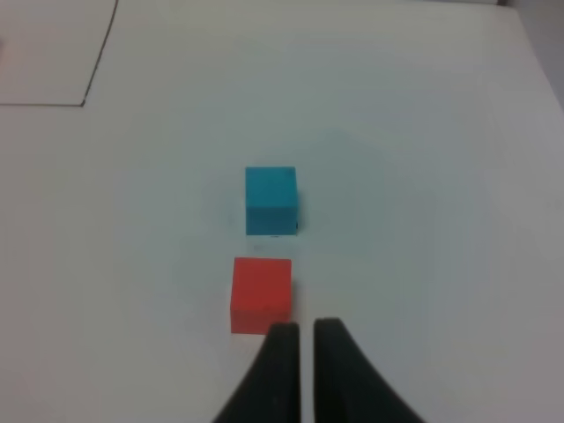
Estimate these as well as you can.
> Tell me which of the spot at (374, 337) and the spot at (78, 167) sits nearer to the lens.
the spot at (374, 337)
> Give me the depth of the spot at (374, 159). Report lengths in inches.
20 inches
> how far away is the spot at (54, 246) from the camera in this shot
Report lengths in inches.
17 inches
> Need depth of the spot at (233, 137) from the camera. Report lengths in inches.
20 inches
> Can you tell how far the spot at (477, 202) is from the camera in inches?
19 inches
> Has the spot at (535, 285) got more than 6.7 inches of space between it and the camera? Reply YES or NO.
YES
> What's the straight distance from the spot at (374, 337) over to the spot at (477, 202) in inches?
7 inches
